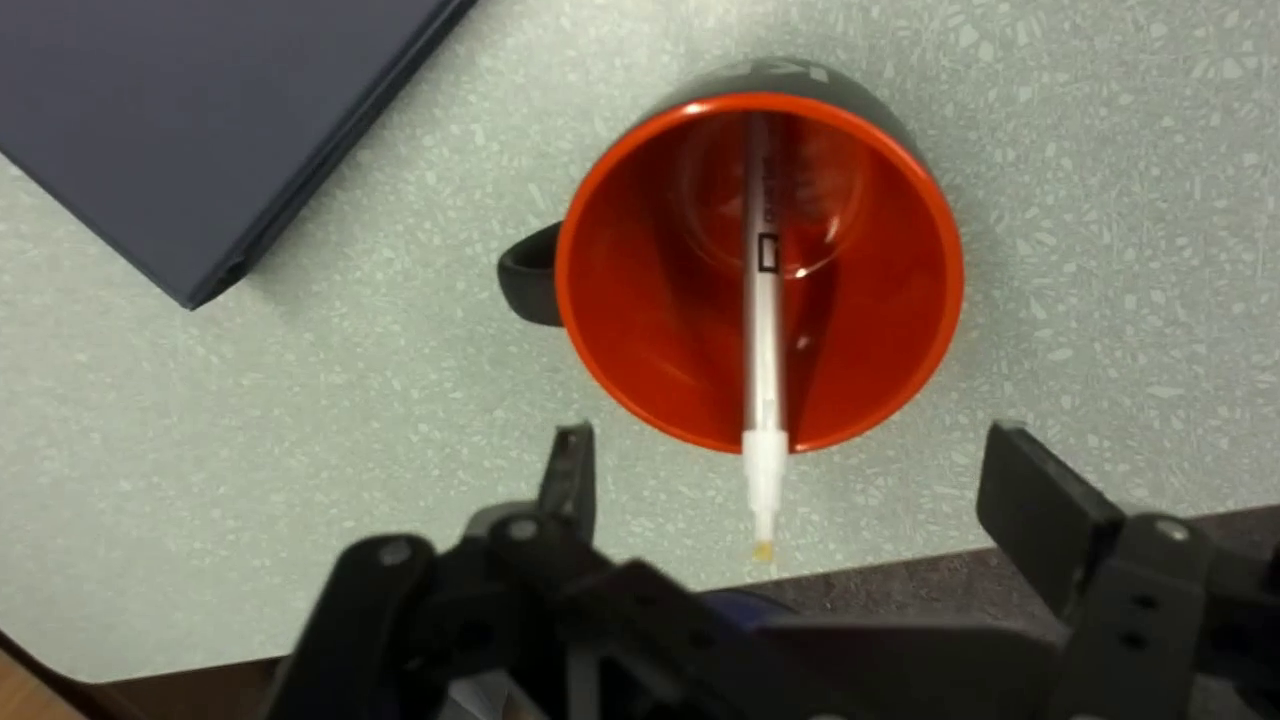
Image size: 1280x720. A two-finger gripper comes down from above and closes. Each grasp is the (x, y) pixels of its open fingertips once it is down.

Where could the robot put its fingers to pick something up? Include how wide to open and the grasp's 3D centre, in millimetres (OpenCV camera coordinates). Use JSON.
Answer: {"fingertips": [[547, 269], [816, 457]], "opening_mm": 88, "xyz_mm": [11, 1, 194]}

